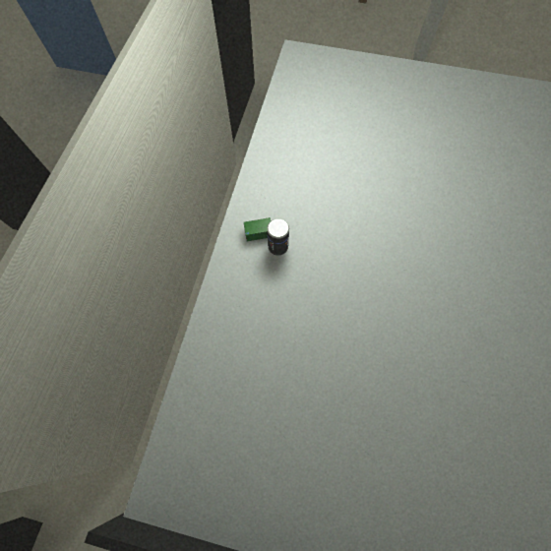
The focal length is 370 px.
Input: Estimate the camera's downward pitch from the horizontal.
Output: 67 degrees
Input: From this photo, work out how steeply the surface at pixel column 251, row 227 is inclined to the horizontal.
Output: 0 degrees
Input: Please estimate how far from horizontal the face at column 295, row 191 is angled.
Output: 0 degrees
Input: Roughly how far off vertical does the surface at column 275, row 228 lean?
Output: 90 degrees
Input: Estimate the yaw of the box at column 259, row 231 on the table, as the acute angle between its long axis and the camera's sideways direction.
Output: 11 degrees
